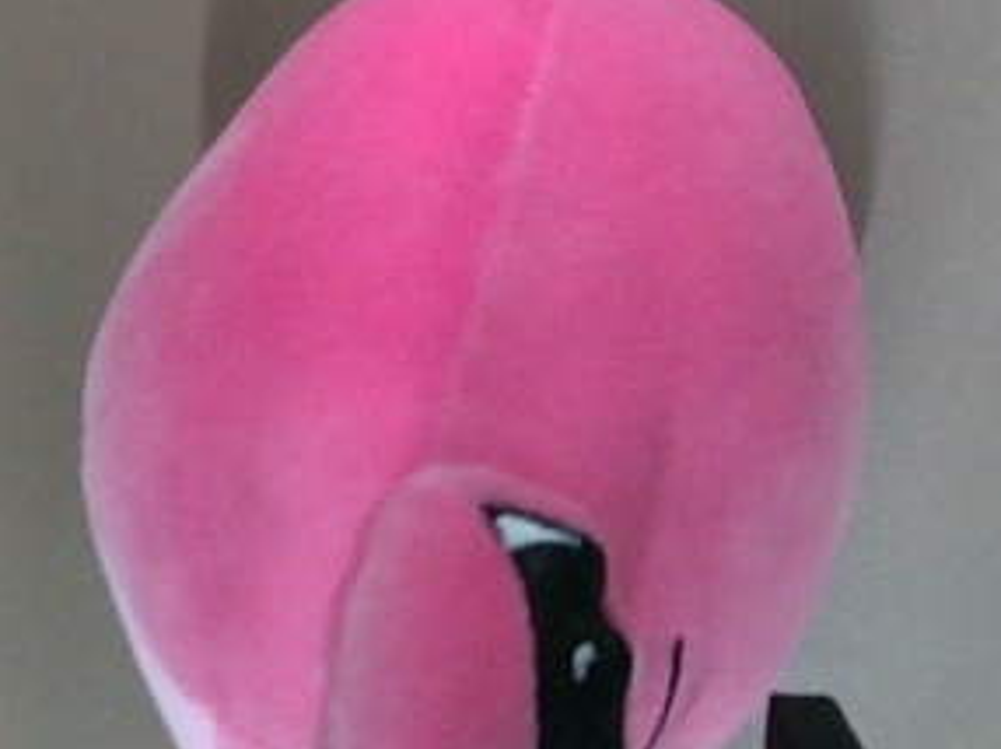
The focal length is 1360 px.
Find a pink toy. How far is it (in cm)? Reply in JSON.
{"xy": [477, 386], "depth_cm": 17.3}
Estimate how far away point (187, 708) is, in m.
0.206
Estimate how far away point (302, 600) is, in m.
0.180
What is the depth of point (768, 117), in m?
0.221
